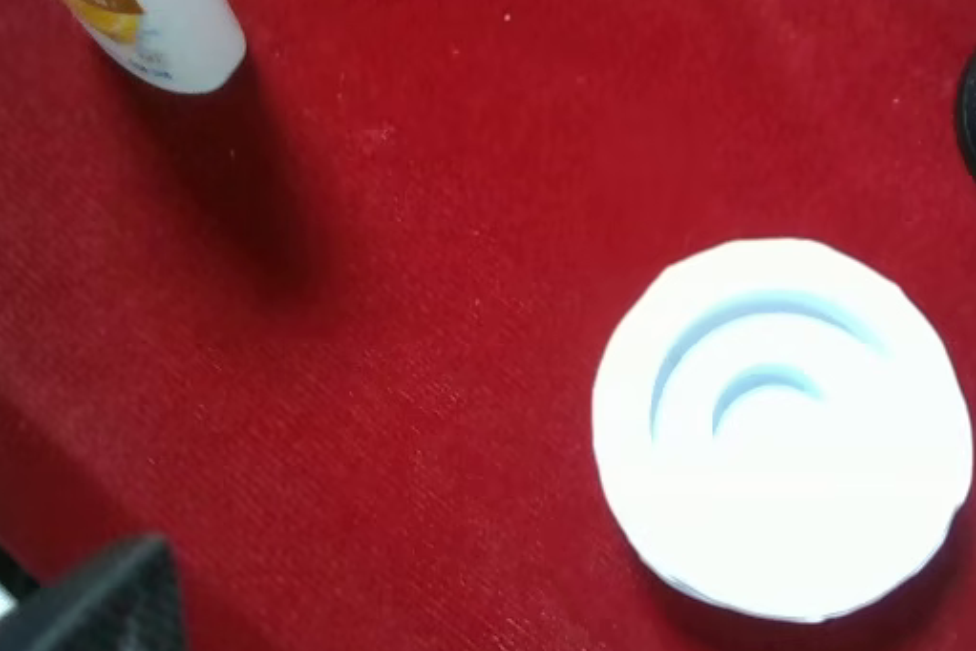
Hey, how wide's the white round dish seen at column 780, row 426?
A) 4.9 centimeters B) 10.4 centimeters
B)
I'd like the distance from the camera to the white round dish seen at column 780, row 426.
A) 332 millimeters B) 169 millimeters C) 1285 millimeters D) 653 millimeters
A)
